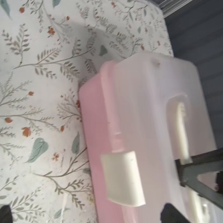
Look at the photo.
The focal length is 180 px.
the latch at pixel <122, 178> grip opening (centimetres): 4
